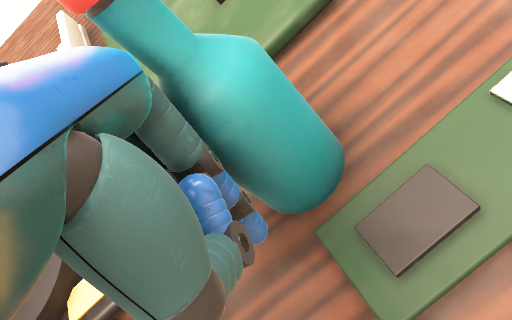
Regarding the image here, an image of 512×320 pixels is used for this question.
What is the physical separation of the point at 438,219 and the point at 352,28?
5.77 inches

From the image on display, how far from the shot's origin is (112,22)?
0.425 ft

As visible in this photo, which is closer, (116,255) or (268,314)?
(116,255)

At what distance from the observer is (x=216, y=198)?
0.450 feet

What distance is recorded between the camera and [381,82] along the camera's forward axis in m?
0.23

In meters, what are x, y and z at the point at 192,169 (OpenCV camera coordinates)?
(-0.024, 0.004, 0.149)

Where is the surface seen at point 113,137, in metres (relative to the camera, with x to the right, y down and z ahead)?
(-0.032, -0.005, 0.089)

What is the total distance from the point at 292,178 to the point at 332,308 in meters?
0.06

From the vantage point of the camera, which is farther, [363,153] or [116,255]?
[363,153]

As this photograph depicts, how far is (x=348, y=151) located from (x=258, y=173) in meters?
0.06

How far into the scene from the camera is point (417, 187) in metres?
0.18

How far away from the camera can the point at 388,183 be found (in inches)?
7.44

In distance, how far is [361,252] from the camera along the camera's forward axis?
18.1cm

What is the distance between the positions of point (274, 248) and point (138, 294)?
132mm

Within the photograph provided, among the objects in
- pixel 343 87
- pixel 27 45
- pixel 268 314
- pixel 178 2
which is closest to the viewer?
pixel 268 314

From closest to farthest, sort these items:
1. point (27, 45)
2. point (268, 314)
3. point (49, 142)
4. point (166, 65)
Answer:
point (49, 142) < point (166, 65) < point (268, 314) < point (27, 45)

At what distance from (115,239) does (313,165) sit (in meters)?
0.12

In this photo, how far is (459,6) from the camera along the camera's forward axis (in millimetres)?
219

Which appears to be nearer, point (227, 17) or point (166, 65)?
point (166, 65)

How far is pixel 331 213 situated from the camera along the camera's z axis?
0.671 feet

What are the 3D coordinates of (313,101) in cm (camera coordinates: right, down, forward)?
(3.6, -3.7, 24.8)

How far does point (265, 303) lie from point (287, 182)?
65 millimetres

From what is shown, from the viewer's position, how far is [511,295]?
0.15 meters
